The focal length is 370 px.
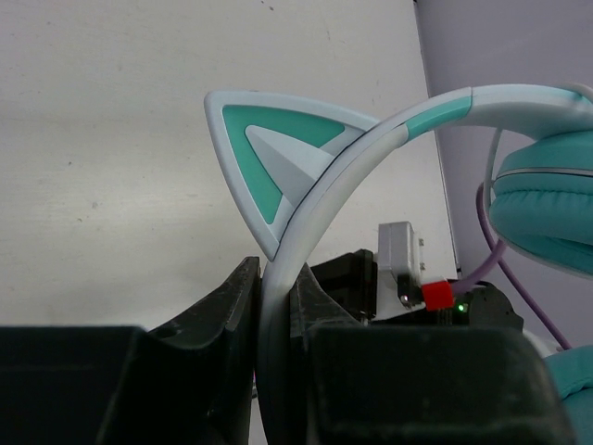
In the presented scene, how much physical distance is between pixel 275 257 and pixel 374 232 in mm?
514

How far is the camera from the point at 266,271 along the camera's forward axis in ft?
0.36

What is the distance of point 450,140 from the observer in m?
0.79

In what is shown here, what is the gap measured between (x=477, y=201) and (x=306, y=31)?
19.22 inches

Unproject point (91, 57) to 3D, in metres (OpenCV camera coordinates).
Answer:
(-0.203, -0.172, 0.368)

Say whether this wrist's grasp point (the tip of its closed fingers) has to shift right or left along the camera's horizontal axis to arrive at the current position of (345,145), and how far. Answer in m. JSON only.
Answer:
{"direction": "right", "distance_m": 0.022}

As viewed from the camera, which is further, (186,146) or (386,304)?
(186,146)

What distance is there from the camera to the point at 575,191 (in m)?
0.11

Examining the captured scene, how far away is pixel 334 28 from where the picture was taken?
23.53 inches

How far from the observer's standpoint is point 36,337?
34 millimetres

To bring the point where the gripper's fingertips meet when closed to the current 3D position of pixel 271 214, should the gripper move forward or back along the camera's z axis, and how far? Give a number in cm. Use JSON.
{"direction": "back", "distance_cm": 4.0}

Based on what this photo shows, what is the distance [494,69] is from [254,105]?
785mm

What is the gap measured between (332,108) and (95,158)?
0.33 meters

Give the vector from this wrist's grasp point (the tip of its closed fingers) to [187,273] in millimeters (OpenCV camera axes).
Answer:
(-108, 36, 255)

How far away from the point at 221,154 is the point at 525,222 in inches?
4.19

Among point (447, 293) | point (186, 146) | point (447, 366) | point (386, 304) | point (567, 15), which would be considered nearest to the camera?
point (447, 366)

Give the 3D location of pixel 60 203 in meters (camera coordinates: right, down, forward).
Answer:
(-0.215, -0.021, 0.338)

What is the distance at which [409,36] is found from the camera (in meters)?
0.74

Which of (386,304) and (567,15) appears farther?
(567,15)

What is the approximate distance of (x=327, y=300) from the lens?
0.10 meters

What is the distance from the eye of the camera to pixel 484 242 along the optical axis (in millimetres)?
759

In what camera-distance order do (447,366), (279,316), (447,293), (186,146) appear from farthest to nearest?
(186,146), (447,293), (279,316), (447,366)

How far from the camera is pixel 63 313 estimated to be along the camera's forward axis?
33.0cm

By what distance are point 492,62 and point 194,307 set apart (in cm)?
83.1

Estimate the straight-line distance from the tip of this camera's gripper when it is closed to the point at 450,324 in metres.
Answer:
0.21

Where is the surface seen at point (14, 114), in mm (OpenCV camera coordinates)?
(-248, -100, 324)

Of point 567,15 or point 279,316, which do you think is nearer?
point 279,316
